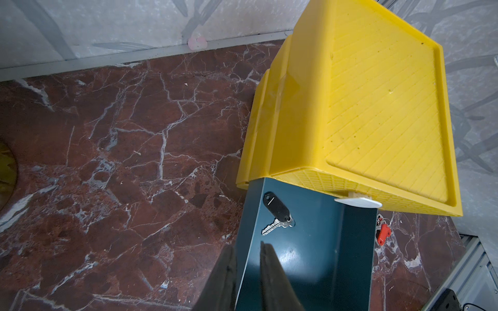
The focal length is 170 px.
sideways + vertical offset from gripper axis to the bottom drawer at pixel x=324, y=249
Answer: Shift 0.125 m right and 0.170 m down.
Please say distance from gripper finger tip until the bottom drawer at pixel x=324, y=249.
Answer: 0.246 m in a straight line.
